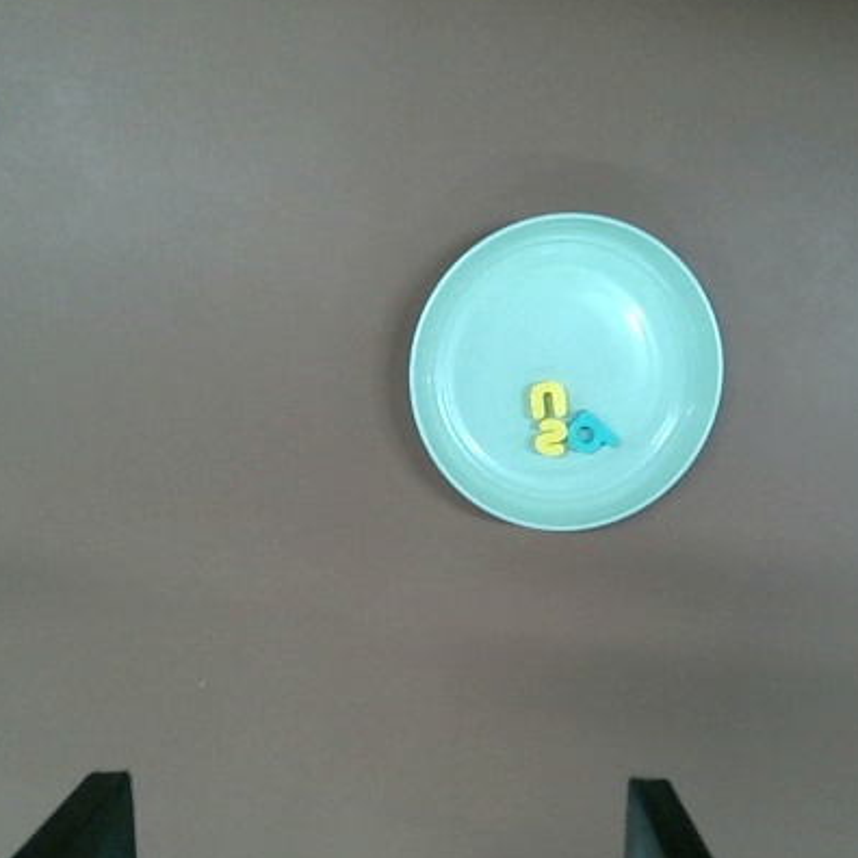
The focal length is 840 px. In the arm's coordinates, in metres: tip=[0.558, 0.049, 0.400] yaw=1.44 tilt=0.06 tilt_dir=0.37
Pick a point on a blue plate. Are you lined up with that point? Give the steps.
Blue plate: pixel (579, 302)
Where the gripper would land: (404, 480)
Offset right in the picture ~ 0.114 m
Offset up in the picture ~ 0.115 m
Picture right, in the arm's axes = (cos(yaw), sin(yaw)) = (cos(1.44), sin(1.44)) = (0.130, 0.991)
Picture up, in the arm's axes = (-sin(yaw), cos(yaw)) = (-0.991, 0.130)
Move = offset right * picture right + offset up * picture up = 0.114 * (0.130, 0.991) + 0.115 * (-0.991, 0.130) = (-0.099, 0.128) m
Goal = tip + move = (0.558, 0.049) + (-0.099, 0.128) = (0.459, 0.177) m
Length of the move = sqrt((-0.099)**2 + 0.128**2) = 0.162 m
Lined up (within 0.02 m)? 0.162 >= 0.02, so no
